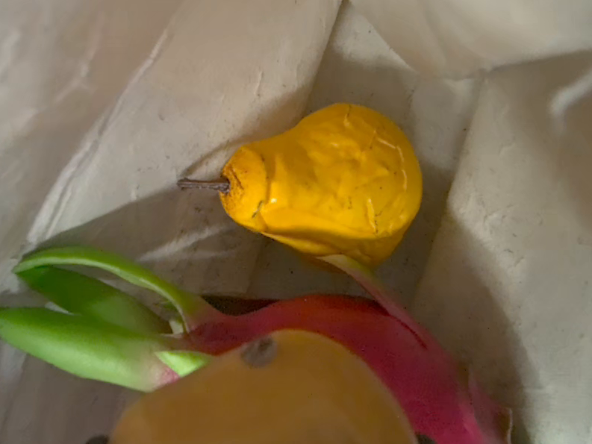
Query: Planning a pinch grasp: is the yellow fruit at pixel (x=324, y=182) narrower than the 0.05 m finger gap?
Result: no
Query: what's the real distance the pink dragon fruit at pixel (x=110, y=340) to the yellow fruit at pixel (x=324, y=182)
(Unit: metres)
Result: 0.092 m
